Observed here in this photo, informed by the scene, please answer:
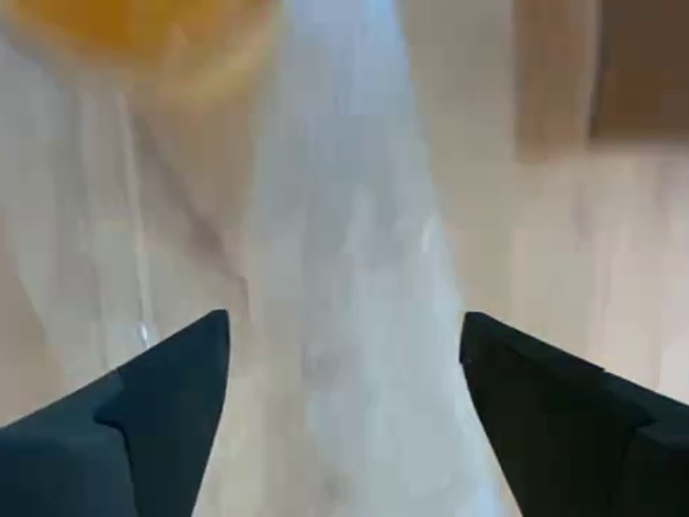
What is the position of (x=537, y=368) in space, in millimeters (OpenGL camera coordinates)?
(32, -18, -79)

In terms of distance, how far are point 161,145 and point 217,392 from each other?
135 mm

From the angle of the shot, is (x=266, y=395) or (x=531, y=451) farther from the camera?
(x=266, y=395)

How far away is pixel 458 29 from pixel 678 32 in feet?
0.343

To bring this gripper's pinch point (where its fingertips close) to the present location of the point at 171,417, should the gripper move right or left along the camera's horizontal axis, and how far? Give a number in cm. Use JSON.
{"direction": "left", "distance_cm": 3.1}

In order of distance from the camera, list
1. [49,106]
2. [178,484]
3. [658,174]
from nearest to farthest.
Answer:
1. [178,484]
2. [49,106]
3. [658,174]

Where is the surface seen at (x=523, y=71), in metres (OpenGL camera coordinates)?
(0.080, 0.084, -0.213)

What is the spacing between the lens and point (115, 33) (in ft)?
0.588

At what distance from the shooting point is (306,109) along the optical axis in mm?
200

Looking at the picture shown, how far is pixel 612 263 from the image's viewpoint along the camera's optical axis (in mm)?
246

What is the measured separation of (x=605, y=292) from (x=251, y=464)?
0.669ft

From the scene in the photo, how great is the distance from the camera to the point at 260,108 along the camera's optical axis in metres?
0.196

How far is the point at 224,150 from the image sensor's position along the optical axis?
0.197 meters

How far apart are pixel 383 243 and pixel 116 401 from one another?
168 mm

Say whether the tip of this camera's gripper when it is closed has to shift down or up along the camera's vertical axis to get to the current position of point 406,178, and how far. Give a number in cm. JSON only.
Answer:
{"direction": "up", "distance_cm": 5.5}

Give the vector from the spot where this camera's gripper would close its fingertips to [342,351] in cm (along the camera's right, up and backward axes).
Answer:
(-0.5, -2.7, -12.0)

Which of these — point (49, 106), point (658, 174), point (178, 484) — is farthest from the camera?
point (658, 174)

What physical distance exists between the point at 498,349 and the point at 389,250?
0.134m

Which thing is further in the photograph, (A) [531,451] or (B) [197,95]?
(B) [197,95]

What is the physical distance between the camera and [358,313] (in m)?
0.227

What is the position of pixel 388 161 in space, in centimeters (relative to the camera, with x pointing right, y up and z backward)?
(1.9, 4.4, -21.2)

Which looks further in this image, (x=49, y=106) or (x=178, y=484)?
(x=49, y=106)

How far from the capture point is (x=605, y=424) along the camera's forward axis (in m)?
0.064

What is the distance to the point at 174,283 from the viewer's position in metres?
0.206

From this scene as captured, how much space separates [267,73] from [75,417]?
167mm

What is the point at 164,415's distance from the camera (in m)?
0.067

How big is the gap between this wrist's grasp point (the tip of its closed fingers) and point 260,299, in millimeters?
115
